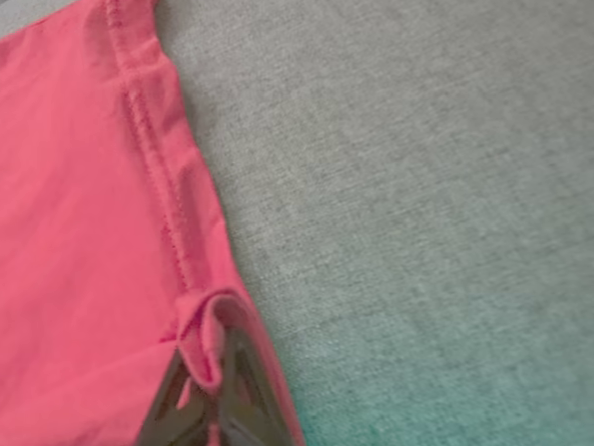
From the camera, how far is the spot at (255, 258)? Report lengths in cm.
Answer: about 13.4 centimeters
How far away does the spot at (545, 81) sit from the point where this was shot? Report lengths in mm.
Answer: about 150 millimeters
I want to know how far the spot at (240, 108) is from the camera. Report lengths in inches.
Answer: about 6.5 inches
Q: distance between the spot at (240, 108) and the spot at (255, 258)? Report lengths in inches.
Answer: about 2.2 inches
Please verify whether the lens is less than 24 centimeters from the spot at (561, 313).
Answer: yes
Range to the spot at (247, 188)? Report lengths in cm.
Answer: about 14.6 centimeters
